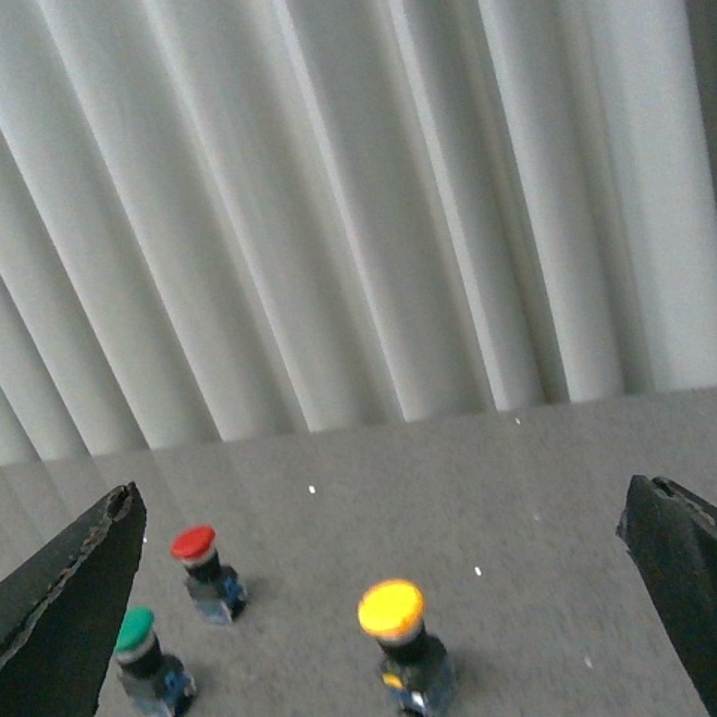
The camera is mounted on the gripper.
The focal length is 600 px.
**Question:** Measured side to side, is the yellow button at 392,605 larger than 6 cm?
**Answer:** Nope

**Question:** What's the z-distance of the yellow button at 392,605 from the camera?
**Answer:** 33.0 cm

